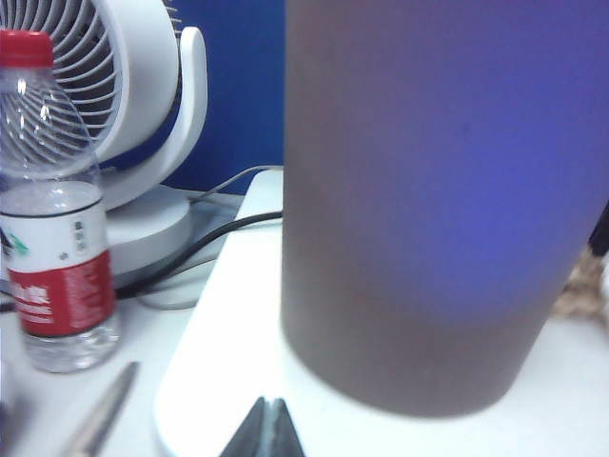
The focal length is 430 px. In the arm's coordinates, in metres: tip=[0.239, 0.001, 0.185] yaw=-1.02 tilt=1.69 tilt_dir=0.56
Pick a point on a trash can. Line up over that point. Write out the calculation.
Trash can: at (438, 210)
Spot straight below the gripper: below the image
Offset right in the image ~ 0.063 m
Offset up in the image ~ 0.106 m
Image right, in the arm's axes = (cos(yaw), sin(yaw)) = (cos(-1.02), sin(-1.02)) = (0.523, -0.852)
Image up, in the arm's axes = (-sin(yaw), cos(yaw)) = (0.852, 0.523)
Move = offset right * image right + offset up * image up = 0.063 * (0.523, -0.852) + 0.106 * (0.852, 0.523) = (0.123, 0.002) m
Goal = tip + move = (0.239, 0.001) + (0.123, 0.002) = (0.362, 0.003) m
Length of the move = sqrt(0.123**2 + 0.002**2) = 0.123 m
Lined up to begin with (within 0.02 m)? 0.123 >= 0.02, so no
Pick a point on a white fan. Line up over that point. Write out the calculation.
White fan: at (134, 95)
Spot straight below the gripper: below the image
Offset right in the image ~ -0.137 m
Offset up in the image ~ 0.282 m
Image right, in the arm's axes = (cos(yaw), sin(yaw)) = (cos(-1.02), sin(-1.02)) = (0.523, -0.852)
Image up, in the arm's axes = (-sin(yaw), cos(yaw)) = (0.852, 0.523)
Move = offset right * image right + offset up * image up = -0.137 * (0.523, -0.852) + 0.282 * (0.852, 0.523) = (0.169, 0.264) m
Goal = tip + move = (0.239, 0.001) + (0.169, 0.264) = (0.408, 0.265) m
Length of the move = sqrt(0.169**2 + 0.264**2) = 0.313 m
Lined up to begin with (within 0.02 m)? 0.313 >= 0.02, so no
